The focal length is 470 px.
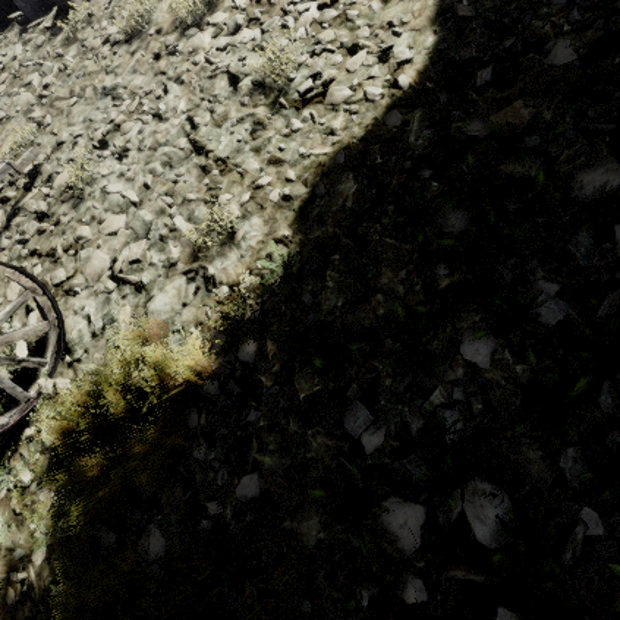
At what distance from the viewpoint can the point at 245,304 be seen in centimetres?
285

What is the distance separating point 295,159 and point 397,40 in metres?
1.02

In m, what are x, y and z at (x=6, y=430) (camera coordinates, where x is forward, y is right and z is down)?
(3.28, -1.99, 0.77)

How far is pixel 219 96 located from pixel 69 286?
183 centimetres

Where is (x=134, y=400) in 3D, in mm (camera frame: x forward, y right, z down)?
(2820, -1010, 509)

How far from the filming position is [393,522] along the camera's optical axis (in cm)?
211

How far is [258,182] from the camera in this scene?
9.99ft

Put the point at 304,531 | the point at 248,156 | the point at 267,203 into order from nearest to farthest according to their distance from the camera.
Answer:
the point at 304,531 → the point at 267,203 → the point at 248,156

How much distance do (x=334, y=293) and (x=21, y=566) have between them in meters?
2.56

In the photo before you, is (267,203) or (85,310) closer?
(267,203)

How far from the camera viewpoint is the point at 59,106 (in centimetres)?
451

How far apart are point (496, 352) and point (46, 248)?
3.58 meters

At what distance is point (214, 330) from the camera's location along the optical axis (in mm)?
2869

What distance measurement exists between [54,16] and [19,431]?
14.9 feet

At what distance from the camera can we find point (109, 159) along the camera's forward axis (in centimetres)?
390

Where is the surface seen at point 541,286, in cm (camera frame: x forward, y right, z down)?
(208, 105, -11)

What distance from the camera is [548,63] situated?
2.35 metres

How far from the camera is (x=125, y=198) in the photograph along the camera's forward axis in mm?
3654

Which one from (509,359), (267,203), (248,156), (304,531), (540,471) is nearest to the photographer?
(540,471)

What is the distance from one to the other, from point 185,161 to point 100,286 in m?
1.10

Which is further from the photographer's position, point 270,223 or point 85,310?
point 85,310

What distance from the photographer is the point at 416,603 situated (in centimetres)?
203

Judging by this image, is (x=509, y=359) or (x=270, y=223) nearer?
(x=509, y=359)
